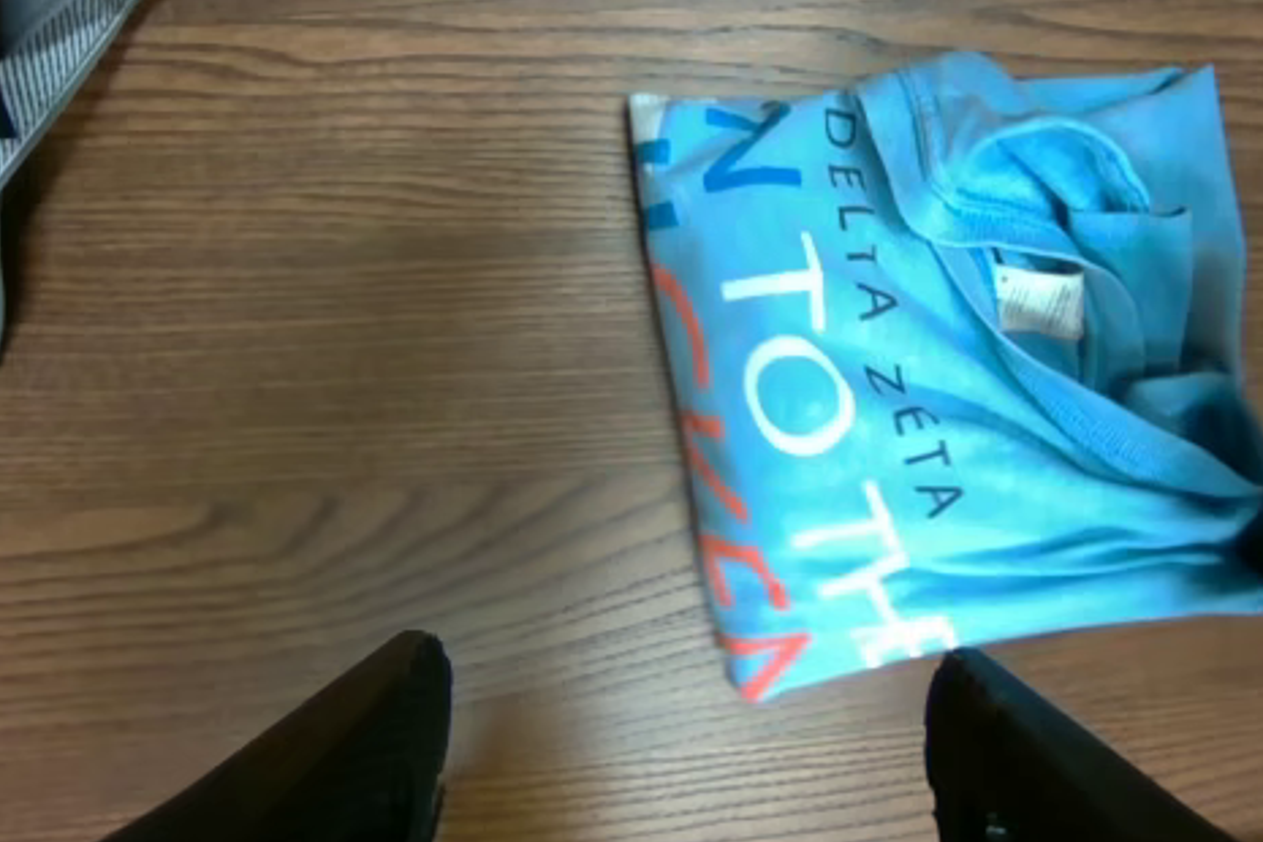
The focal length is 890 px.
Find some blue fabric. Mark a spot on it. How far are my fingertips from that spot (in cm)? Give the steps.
Where the fingertips would meet: pixel (687, 681), depth ≈ 9.5 cm
Blue fabric: pixel (984, 476), depth ≈ 28.7 cm
Forward = object depth - fingertip depth = 28.7 - 9.5 = 19.2 cm
Right of the fingertips ≈ 9.5 cm
Down from the fingertips ≈ 0.1 cm
Total distance = √(forward² + right² + down²) = √(19.2² + 9.5² + 0.1²) = 21.4 cm
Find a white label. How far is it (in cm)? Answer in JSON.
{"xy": [1038, 297], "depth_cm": 30.2}
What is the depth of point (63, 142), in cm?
28.4
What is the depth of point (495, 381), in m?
0.32
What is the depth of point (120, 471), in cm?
30.7
